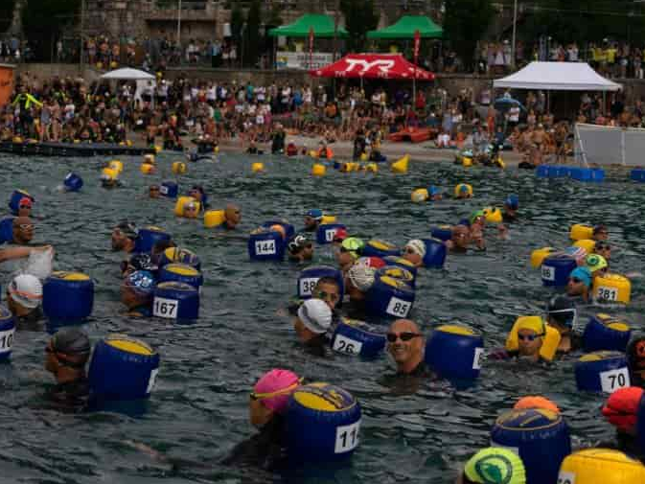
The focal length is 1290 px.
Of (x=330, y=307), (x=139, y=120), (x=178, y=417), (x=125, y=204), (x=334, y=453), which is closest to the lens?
(x=334, y=453)

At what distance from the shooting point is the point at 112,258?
73.6 feet

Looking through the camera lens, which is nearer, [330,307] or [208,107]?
[330,307]

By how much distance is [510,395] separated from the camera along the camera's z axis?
13.9m

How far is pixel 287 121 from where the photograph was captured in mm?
57671

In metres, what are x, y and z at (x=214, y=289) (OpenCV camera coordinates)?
(-1.67, 0.74, 19.88)

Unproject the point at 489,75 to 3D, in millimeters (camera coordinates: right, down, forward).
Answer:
(7706, -7704, 59854)

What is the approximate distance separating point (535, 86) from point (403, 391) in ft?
123

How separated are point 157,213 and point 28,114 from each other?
1021 inches

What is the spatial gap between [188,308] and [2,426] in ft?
17.2

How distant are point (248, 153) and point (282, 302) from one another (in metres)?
31.8

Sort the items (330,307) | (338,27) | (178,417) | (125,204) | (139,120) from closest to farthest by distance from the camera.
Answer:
(178,417) < (330,307) < (125,204) < (139,120) < (338,27)

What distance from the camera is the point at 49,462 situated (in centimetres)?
1084

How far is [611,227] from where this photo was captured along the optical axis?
30463 mm

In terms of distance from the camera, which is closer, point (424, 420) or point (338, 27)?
point (424, 420)

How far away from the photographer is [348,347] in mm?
14845

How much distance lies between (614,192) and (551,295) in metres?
19.5

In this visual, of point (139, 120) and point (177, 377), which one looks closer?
point (177, 377)

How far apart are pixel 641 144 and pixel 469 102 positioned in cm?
1309

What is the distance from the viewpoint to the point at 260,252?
22169mm

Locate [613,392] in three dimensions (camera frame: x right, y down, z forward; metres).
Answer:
(2.87, 1.48, 12.71)

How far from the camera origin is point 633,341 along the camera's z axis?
13.7 metres

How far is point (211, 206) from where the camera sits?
32790 mm
